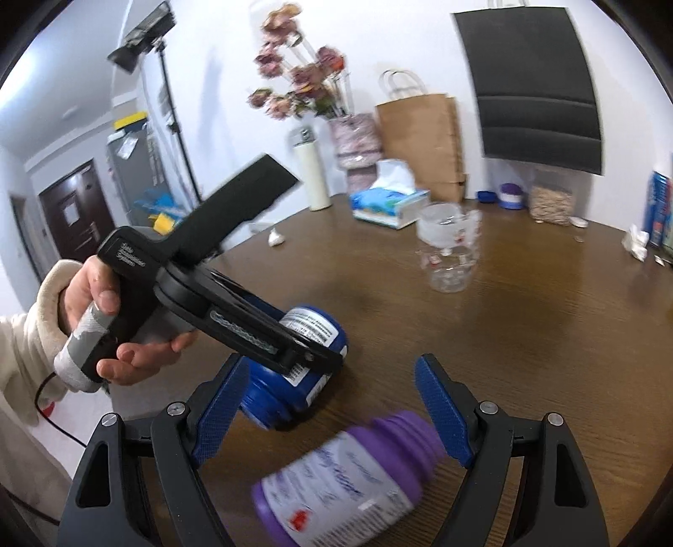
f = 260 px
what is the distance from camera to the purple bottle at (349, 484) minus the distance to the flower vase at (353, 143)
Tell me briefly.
Estimated -48.5 centimetres.
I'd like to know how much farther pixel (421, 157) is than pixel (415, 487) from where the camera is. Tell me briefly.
Around 43.7 centimetres, I think.
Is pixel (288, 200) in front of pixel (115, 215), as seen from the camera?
yep
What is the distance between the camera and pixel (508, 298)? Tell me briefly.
Maybe 24.5 centimetres.
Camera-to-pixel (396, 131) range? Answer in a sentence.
Pixel (396, 131) sits about 54.2 centimetres away.
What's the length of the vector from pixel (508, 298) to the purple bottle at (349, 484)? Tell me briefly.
Estimated: 25.7 centimetres.
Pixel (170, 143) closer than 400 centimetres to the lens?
yep
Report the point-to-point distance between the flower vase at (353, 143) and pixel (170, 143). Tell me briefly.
196.3 centimetres
